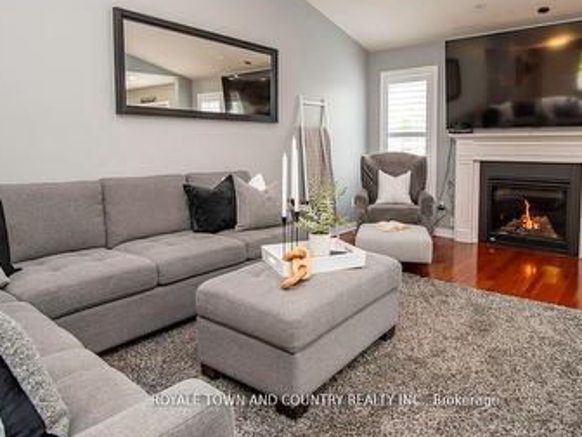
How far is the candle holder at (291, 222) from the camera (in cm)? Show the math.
Endpoints: (289, 197), (289, 252)
True size ≈ 30.3 cm
Size in the image = 252 - 197 = 55 px
Focal length ≈ 410 px
Depth = focal length · true size / size in the image = 410 · 30.3 / 55 = 225.9 cm
